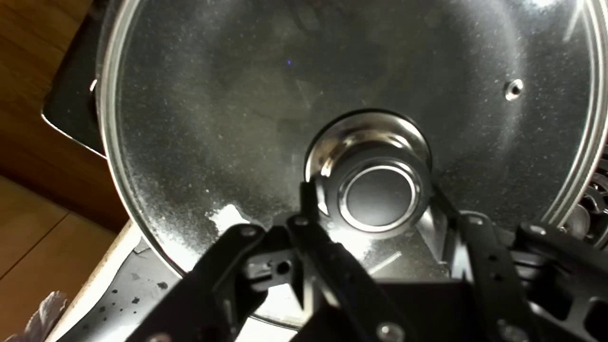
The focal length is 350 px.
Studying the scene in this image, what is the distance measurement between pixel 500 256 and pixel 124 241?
352 millimetres

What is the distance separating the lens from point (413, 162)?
148mm

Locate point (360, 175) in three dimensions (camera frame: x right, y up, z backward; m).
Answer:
(0.023, -0.001, -0.147)

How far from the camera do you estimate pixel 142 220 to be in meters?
0.202

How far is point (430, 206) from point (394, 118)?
44 millimetres

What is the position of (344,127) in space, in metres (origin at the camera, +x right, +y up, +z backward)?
(0.018, 0.021, -0.164)

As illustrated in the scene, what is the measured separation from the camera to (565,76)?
0.188 meters

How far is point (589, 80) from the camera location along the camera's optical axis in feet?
0.602

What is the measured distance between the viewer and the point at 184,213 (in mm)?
213

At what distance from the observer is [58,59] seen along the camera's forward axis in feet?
3.441

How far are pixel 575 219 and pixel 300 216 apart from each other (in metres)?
0.287

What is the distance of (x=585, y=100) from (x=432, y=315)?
0.175 m

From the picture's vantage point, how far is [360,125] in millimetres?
162

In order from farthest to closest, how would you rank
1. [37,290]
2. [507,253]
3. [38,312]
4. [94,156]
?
[94,156]
[37,290]
[38,312]
[507,253]

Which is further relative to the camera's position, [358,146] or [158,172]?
[158,172]

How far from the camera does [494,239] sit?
0.366ft

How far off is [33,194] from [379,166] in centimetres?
140.3

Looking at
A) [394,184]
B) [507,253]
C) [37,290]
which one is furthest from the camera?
[37,290]

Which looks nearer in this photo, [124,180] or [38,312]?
[124,180]

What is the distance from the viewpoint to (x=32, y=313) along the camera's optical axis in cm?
90.2

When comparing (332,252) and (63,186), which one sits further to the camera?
(63,186)

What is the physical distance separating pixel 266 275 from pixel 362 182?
0.058m

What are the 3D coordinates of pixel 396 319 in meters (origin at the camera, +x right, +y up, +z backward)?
(0.019, -0.030, -0.072)
